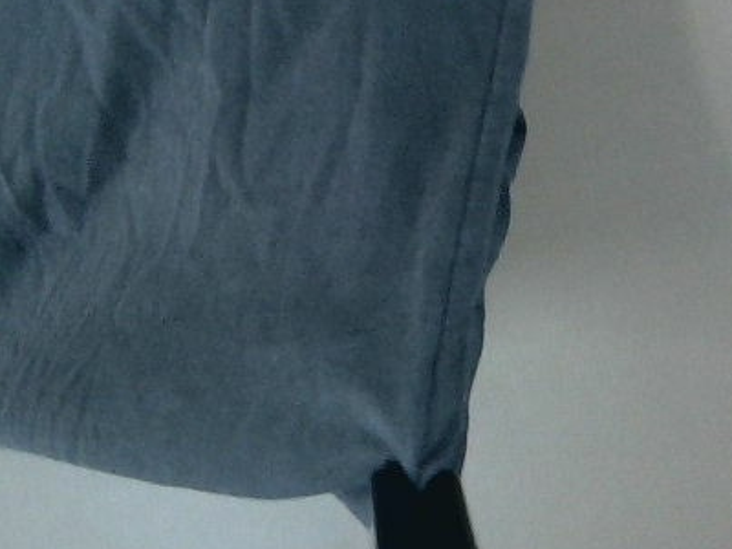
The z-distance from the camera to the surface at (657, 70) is 8.8 inches.
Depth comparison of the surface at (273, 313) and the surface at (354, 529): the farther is the surface at (354, 529).
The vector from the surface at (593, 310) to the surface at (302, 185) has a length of 3.5 inches.
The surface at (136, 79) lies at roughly 9.5 inches from the camera.
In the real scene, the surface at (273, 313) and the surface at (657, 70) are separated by 4.8 inches, point to point.
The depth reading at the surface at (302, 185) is 8.4 inches.
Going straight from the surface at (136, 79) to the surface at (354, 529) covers 5.8 inches.
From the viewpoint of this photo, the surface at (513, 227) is 9.5 inches away.
